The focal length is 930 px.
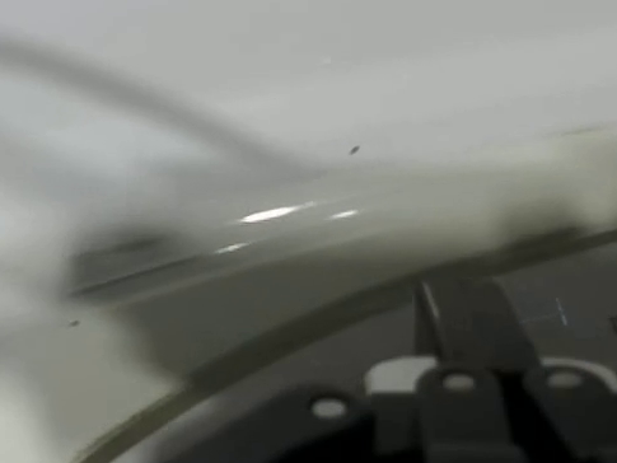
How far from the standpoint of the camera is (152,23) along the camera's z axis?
0.190 metres

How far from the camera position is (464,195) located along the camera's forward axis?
20.6 centimetres

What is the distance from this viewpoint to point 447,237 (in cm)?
20.0

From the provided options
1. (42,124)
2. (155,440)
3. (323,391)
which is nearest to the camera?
(323,391)

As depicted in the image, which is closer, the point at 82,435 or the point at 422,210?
the point at 82,435

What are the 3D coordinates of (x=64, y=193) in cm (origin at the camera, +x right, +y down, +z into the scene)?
(-5.5, -0.8, 20.8)

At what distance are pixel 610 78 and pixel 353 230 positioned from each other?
66 millimetres

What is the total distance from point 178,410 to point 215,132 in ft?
0.201

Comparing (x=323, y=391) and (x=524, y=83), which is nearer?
(x=323, y=391)

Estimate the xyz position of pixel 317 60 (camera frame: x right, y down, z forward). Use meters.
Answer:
(0.002, -0.036, 0.198)

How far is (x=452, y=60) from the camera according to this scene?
20.1cm

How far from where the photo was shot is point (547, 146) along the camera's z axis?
211 mm

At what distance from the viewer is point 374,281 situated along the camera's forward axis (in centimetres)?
19.5

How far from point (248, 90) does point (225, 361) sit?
0.058 m

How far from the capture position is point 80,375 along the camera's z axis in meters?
0.188

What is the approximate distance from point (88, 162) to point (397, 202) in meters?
0.069

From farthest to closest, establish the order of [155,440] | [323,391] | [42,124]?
[42,124]
[155,440]
[323,391]

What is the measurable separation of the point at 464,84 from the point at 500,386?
0.297 feet

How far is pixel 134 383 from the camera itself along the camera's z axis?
0.186m

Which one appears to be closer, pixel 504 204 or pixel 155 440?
pixel 155 440

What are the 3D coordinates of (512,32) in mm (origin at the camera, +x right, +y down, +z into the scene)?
(43, -42, 199)

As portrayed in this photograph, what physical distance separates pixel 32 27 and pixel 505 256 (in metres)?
0.108

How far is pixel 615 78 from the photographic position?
0.206 meters
